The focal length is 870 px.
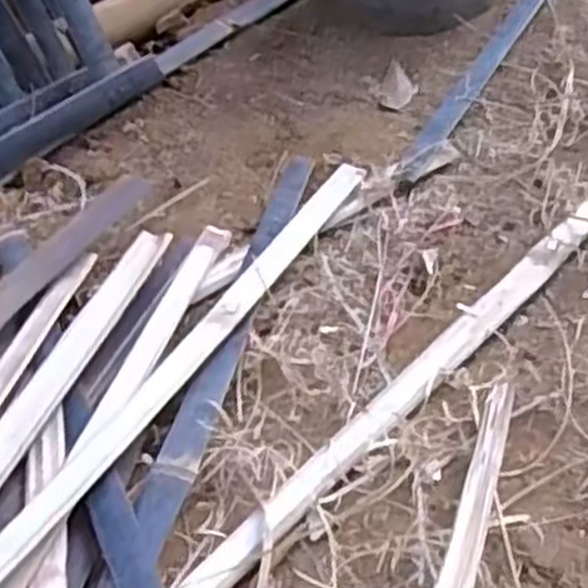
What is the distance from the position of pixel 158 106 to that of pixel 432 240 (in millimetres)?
444

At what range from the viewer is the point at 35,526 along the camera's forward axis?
0.71 meters

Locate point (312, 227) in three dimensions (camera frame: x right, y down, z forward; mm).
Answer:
(21, -74, 953)

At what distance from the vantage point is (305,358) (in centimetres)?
83.4

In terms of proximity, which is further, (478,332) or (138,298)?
(138,298)

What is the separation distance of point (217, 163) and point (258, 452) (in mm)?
424

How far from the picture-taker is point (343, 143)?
106.4 cm

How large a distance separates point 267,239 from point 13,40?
1.508ft

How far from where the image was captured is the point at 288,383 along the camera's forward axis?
83.5 cm

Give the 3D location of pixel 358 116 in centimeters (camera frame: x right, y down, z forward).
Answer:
(8.2, -22.4, 109.0)

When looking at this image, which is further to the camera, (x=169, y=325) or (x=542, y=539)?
(x=169, y=325)

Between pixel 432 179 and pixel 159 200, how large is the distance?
1.048ft

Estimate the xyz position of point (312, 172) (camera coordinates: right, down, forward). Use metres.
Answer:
(0.022, -0.146, 1.034)

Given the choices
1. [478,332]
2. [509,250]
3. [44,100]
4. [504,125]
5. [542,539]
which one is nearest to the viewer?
[542,539]

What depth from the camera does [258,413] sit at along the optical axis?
830mm

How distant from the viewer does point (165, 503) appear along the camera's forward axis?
752mm

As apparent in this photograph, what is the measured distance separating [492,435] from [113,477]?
0.32 m

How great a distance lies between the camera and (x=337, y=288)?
0.89 m

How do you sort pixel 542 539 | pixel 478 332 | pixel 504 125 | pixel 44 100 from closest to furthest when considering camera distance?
1. pixel 542 539
2. pixel 478 332
3. pixel 504 125
4. pixel 44 100

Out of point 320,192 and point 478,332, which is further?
point 320,192

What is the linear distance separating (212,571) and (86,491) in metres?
0.12

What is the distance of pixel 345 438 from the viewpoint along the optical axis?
2.511 feet

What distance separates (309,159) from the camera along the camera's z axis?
1.06 metres
